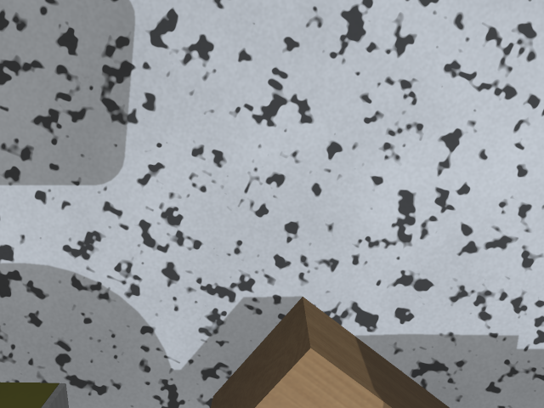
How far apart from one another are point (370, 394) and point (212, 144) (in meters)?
0.052

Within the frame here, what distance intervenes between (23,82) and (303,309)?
6.7 centimetres

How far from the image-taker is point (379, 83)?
7.6 cm

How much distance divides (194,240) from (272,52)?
39mm

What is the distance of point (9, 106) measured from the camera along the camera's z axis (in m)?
0.077

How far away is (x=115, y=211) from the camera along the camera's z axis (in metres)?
0.082

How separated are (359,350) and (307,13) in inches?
2.53

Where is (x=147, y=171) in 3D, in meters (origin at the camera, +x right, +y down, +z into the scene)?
(-0.024, -0.006, 0.080)

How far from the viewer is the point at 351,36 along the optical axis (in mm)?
74

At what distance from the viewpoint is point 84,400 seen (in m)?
0.092

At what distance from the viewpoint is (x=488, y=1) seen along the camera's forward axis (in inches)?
2.87

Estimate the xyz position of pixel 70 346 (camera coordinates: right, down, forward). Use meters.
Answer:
(-0.043, 0.030, 0.089)

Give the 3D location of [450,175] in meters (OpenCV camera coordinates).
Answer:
(0.034, -0.005, 0.080)

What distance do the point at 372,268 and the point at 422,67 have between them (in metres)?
0.039

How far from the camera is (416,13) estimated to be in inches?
2.89

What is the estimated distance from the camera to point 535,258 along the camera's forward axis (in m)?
0.084

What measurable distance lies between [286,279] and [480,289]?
0.132 ft

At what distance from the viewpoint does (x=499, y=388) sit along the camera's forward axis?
0.091 m
